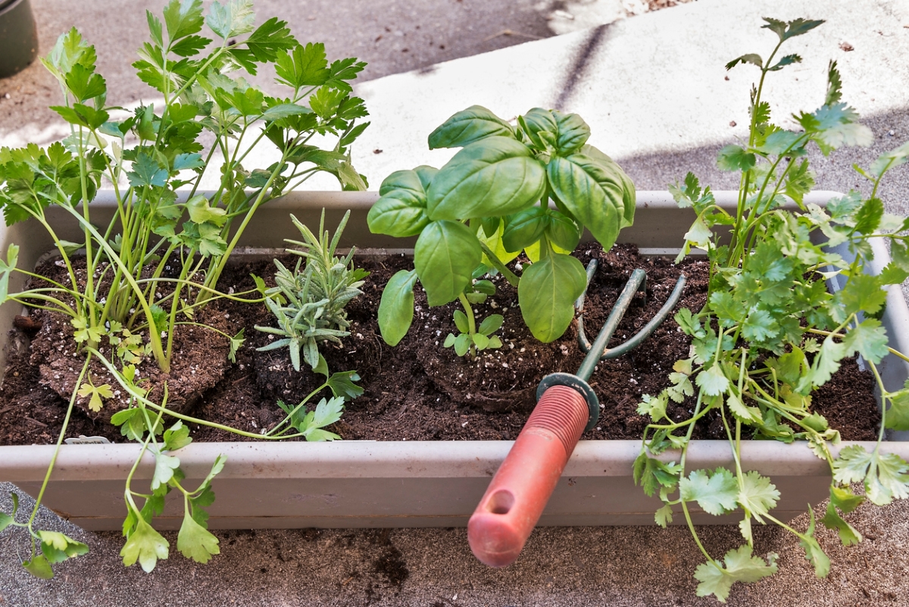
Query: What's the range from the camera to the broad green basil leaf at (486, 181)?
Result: The camera depth at the broad green basil leaf at (486, 181) is 0.694 m.
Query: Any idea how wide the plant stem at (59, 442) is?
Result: In reality, the plant stem at (59, 442) is 0.003 m wide.
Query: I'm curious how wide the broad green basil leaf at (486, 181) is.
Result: The breadth of the broad green basil leaf at (486, 181) is about 0.054 m.
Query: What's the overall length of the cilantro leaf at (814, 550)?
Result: End to end, the cilantro leaf at (814, 550) spans about 0.051 m.
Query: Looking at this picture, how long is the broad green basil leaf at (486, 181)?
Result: The estimate for the length of the broad green basil leaf at (486, 181) is 0.084 m.
